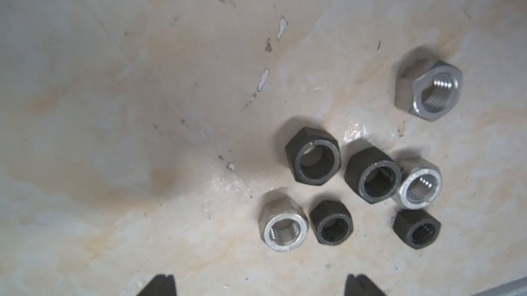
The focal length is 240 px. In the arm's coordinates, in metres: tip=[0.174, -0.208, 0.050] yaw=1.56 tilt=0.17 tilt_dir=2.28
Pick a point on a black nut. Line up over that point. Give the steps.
Black nut: at (313, 154)
Spot straight below the gripper: (243, 214)
Offset right in the image ≈ 0.035 m
Offset up in the image ≈ 0.034 m
Image right, in the arm's axes = (cos(yaw), sin(yaw)) = (cos(1.56), sin(1.56)) = (0.011, 1.000)
Image up, in the arm's axes = (-sin(yaw), cos(yaw)) = (-1.000, 0.011)
Move = offset right * image right + offset up * image up = 0.035 * (0.011, 1.000) + 0.034 * (-1.000, 0.011) = (-0.034, 0.035) m
Target = tip + move = (0.174, -0.208) + (-0.034, 0.035) = (0.140, -0.173) m
Distance to move = sqrt((-0.034)^2 + 0.035^2) = 0.049 m
Lined up before moving (within 0.02 m)? 0.049 >= 0.02, so no
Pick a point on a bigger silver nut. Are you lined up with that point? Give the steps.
Bigger silver nut: at (441, 80)
Spot straight below the gripper: (243, 214)
Offset right in the image ≈ 0.092 m
Offset up in the image ≈ 0.067 m
Image right, in the arm's axes = (cos(yaw), sin(yaw)) = (cos(1.56), sin(1.56)) = (0.011, 1.000)
Image up, in the arm's axes = (-sin(yaw), cos(yaw)) = (-1.000, 0.011)
Move = offset right * image right + offset up * image up = 0.092 * (0.011, 1.000) + 0.067 * (-1.000, 0.011) = (-0.066, 0.093) m
Target = tip + move = (0.174, -0.208) + (-0.066, 0.093) = (0.108, -0.115) m
Distance to move = sqrt((-0.066)^2 + 0.093^2) = 0.114 m
Lined up (within 0.02 m)? 0.114 >= 0.02, so no
